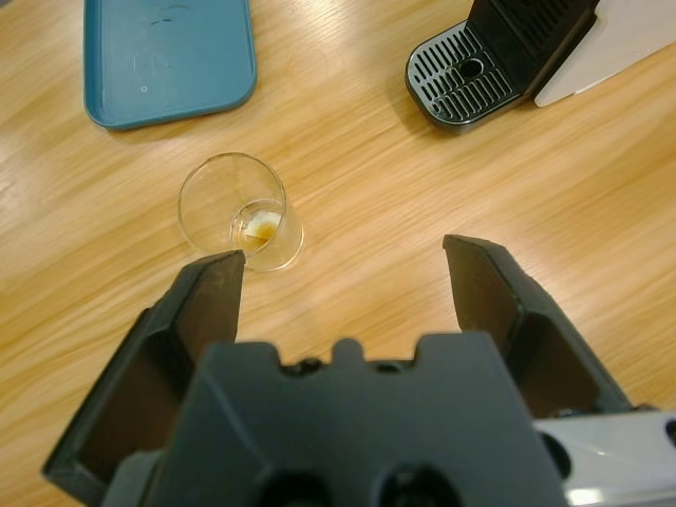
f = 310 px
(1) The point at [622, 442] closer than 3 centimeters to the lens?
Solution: no
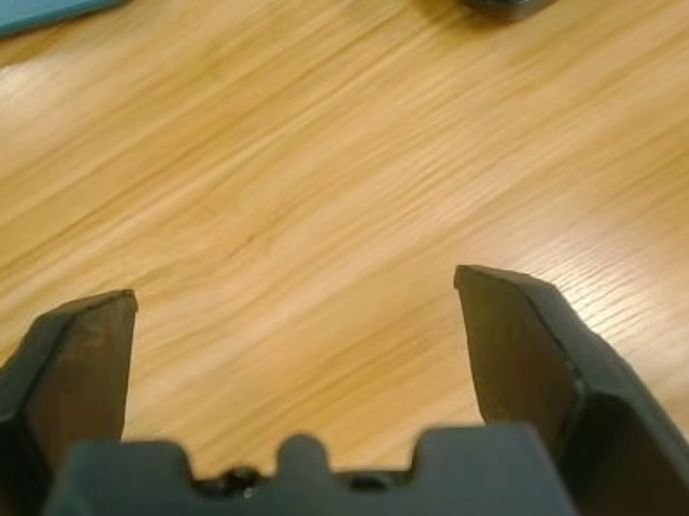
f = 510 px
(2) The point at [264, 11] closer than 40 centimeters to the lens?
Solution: yes
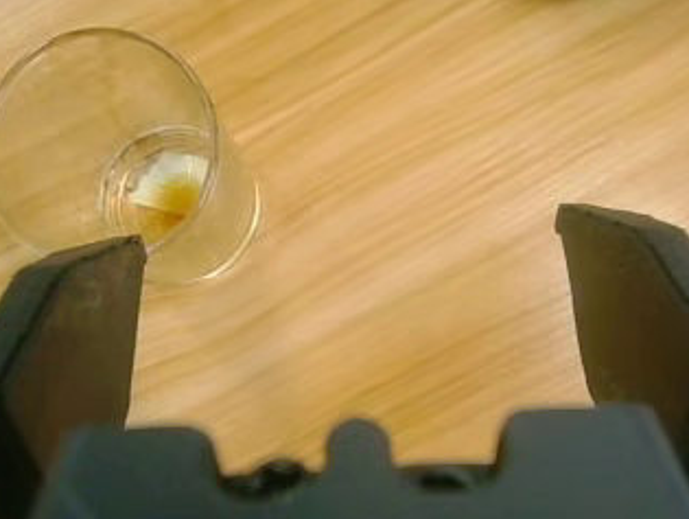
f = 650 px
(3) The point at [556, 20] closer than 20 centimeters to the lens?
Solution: no
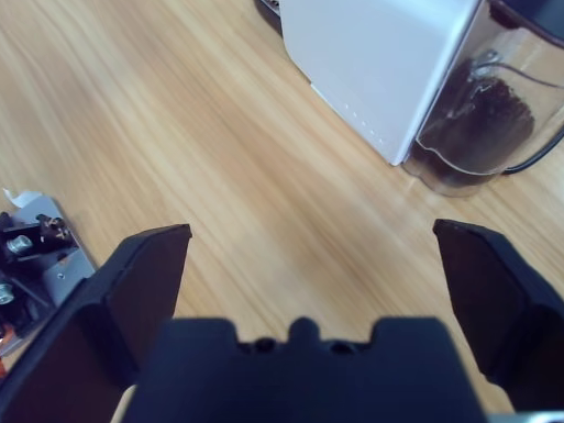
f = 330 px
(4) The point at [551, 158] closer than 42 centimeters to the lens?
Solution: yes
